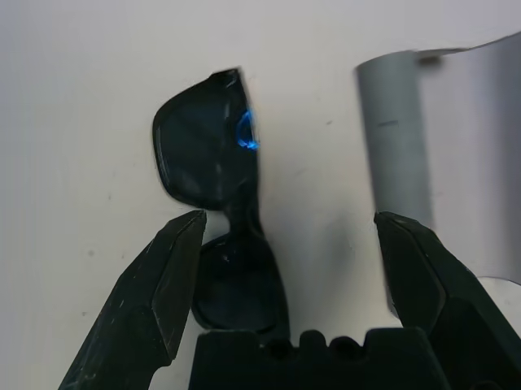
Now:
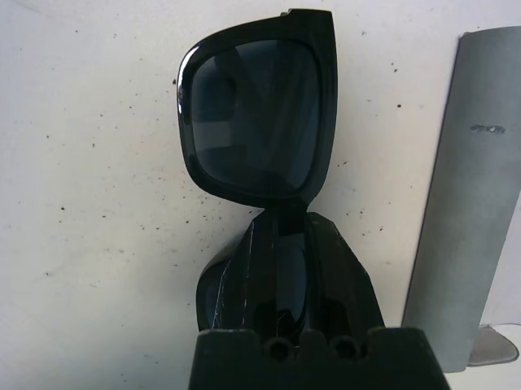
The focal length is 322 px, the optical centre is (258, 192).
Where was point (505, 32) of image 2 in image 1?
[372, 61]
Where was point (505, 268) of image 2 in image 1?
[449, 228]
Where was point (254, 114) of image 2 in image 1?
[221, 150]
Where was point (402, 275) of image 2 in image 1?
[371, 253]
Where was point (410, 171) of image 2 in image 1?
[348, 168]
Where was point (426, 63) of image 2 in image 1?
[333, 91]
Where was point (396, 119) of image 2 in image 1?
[324, 133]
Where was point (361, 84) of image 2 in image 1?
[292, 115]
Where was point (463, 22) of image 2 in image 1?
[348, 60]
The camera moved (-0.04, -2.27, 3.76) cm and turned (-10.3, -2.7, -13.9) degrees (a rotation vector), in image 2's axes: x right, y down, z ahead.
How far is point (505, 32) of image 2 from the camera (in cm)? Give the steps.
In image 1: (372, 61)
Lens distortion: small
Without the rotation = (372, 61) rotated by (10.3, 2.7, 13.9) degrees = (439, 22)
Shift in x = 439 - 505 = -66 px
Pixels from centre = 439 - 258 = 181 px
Depth = (focal length × move right - pixels from centre × move ahead) / shift = (322 × (-0.04) - 181 × 3.76) / (-66) = (-12.88 - 680.56) / (-66) = -693.44 / (-66) = 10.5 cm
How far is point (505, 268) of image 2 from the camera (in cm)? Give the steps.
In image 1: (449, 228)
Lens distortion: small
Without the rotation = (449, 228) rotated by (10.3, 2.7, 13.9) degrees = (459, 218)
Shift in y = 218 - 268 = -50 px
Pixels from centre = 218 - 192 = 26 px
Depth = (focal length × move down - pixels from centre × move ahead) / shift = (322 × (-2.27) - 26 × 3.76) / (-50) = (-730.94 - 97.76) / (-50) = -828.7 / (-50) = 16.6 cm
